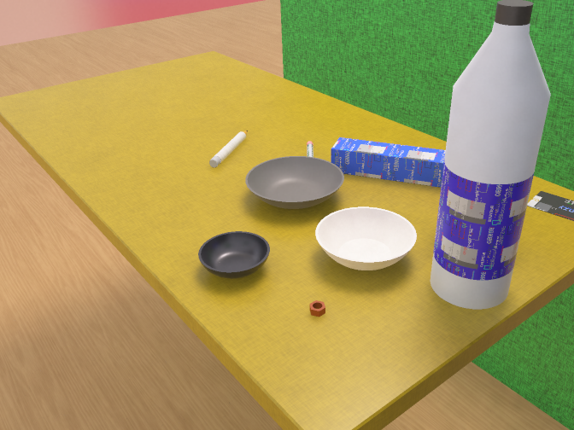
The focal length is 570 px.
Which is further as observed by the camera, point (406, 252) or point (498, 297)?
point (406, 252)

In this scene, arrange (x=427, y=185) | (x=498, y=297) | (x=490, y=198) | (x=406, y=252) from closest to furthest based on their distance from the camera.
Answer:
(x=490, y=198) → (x=498, y=297) → (x=406, y=252) → (x=427, y=185)

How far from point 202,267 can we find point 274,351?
6.76 inches

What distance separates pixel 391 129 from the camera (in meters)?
1.041

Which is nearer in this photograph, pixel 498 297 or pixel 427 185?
pixel 498 297

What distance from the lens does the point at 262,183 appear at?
2.794 feet

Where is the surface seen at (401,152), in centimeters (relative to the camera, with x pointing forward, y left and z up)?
(86.0, -17.4, 9.6)

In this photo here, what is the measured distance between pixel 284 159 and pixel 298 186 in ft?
0.176

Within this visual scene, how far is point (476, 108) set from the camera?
1.658 feet

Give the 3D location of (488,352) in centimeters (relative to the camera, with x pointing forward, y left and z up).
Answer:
(142.3, -51.1, -35.1)

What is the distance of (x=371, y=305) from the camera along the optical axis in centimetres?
62.4

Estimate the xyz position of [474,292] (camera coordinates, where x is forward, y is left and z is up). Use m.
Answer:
(0.600, -0.201, -0.083)

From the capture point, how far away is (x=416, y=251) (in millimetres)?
709

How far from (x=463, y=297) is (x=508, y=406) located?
35.68 inches

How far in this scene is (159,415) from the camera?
1384mm

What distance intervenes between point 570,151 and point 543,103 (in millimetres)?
639

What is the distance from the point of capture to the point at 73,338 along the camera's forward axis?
1.627m

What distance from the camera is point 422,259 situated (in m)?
0.693

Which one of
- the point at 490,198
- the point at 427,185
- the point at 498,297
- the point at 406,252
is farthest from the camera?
the point at 427,185

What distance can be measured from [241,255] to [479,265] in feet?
0.941

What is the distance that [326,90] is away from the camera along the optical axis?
158.2cm

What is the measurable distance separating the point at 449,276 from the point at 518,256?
13.9 centimetres
